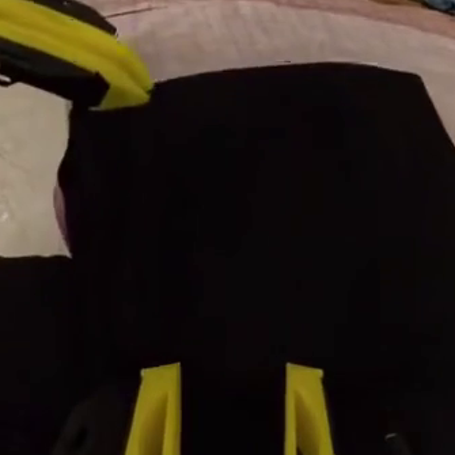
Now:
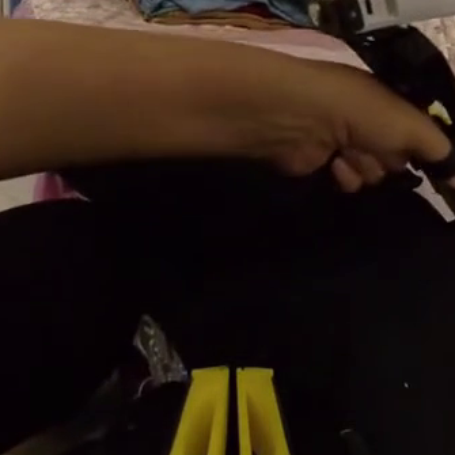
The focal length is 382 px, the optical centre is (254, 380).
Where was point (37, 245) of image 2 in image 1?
[1, 336]
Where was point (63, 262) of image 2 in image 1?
[30, 364]
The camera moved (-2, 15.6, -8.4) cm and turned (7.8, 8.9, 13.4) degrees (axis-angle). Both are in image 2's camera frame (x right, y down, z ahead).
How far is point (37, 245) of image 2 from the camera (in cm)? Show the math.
Match in image 1: (1, 336)
Lens distortion: too large to triangulate
Estimated depth ≈ 27.9 cm
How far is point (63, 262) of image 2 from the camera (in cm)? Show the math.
Match in image 1: (30, 364)
Lens distortion: too large to triangulate
Estimated depth ≈ 28.8 cm
